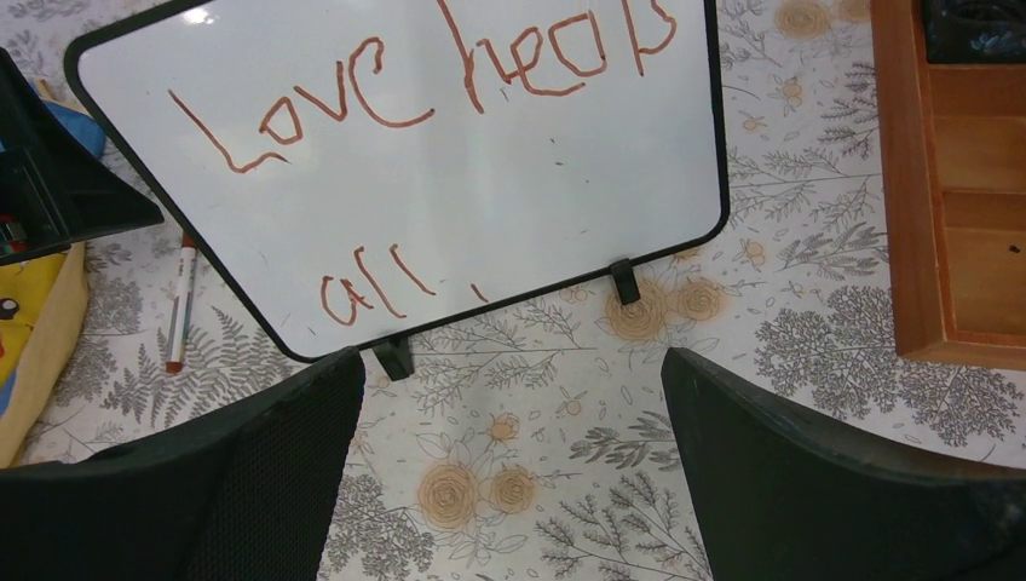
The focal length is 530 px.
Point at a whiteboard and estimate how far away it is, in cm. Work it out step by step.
Location: (415, 156)
Edge pixels: (147, 179), (725, 179)
Size in pixels = 725 − 147 = 578 px
Actual size ≈ 31.5 cm
Distance from the camera = focal length × actual size ÷ size in pixels = 530 × 31.5 ÷ 578 = 28.9 cm
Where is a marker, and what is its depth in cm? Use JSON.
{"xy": [186, 266], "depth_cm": 41.3}
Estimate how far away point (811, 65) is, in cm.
38.3
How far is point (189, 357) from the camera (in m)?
0.395
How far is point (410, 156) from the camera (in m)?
0.276
